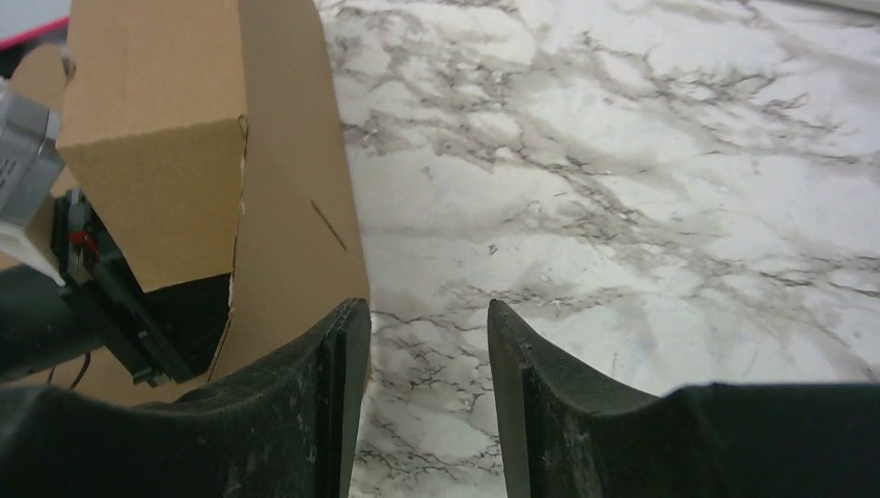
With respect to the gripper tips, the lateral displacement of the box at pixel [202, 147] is 78 mm to the left.
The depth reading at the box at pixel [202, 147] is 155 mm.
